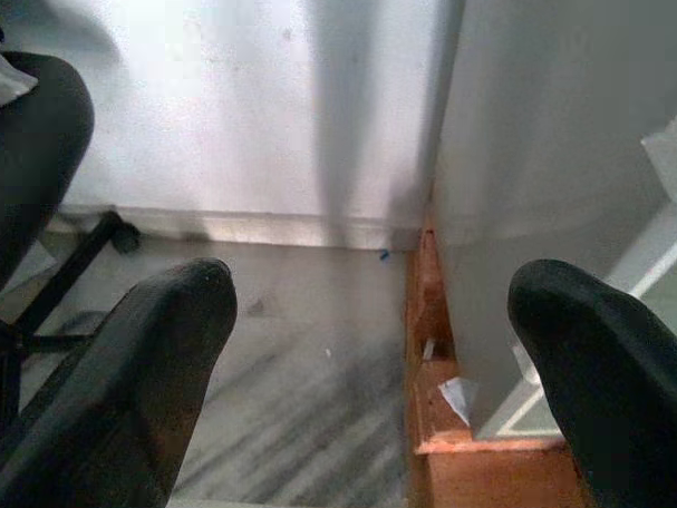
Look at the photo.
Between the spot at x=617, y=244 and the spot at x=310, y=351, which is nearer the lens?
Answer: The spot at x=617, y=244.
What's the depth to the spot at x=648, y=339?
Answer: Approximately 65 mm.
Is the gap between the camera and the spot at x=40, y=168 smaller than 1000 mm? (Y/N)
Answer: Y.
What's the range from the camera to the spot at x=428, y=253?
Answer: Approximately 724 mm.
